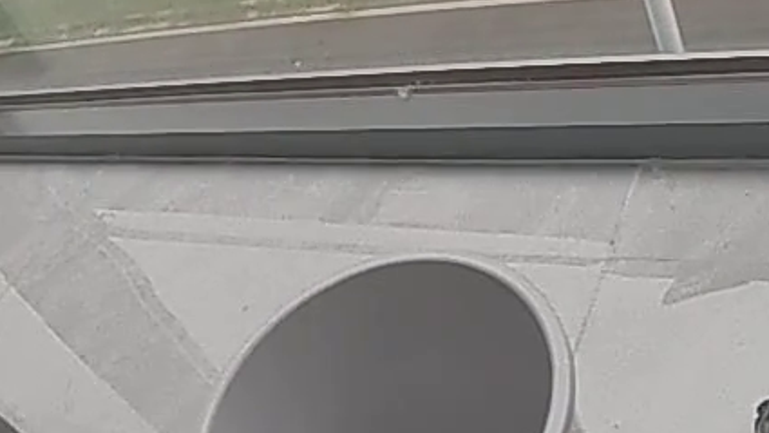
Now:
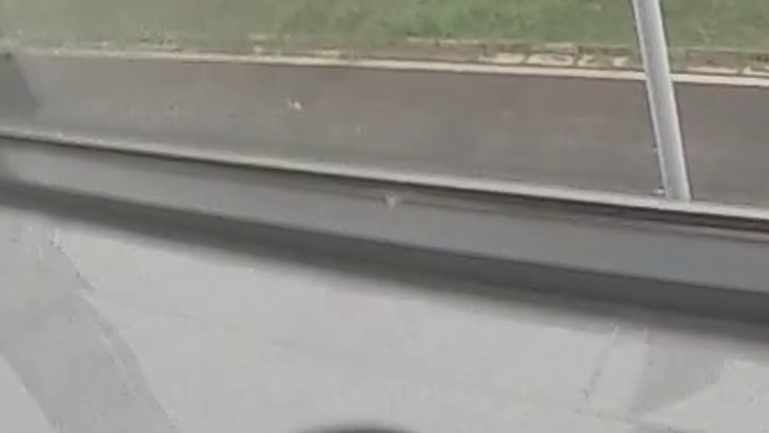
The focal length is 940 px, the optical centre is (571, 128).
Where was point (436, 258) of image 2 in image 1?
[453, 139]
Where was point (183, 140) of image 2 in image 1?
[193, 69]
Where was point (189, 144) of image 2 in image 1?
[198, 72]
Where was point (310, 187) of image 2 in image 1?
[322, 93]
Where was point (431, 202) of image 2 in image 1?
[441, 88]
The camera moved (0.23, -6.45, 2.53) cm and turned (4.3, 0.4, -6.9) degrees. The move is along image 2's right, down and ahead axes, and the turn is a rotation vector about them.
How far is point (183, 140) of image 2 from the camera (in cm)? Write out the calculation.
Match in image 1: (193, 69)
Lens distortion: too large to triangulate
Depth ≈ 116.5 cm
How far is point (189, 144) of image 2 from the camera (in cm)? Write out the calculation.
Match in image 1: (198, 72)
Lens distortion: too large to triangulate
Depth ≈ 116.4 cm
